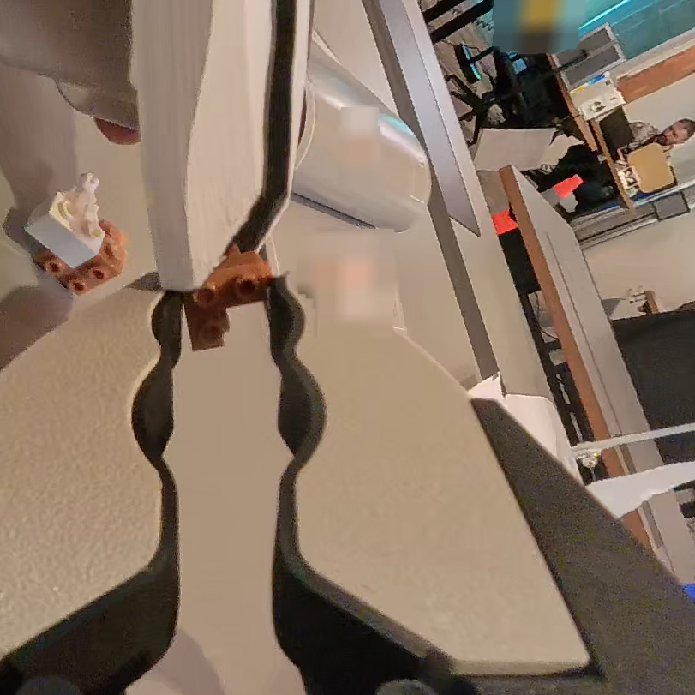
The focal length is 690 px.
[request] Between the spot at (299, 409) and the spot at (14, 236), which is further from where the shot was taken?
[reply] spot at (14, 236)
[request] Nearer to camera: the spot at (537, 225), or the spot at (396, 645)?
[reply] spot at (396, 645)
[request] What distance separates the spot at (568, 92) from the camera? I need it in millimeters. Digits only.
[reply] 4148
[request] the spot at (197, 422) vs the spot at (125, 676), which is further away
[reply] spot at (197, 422)
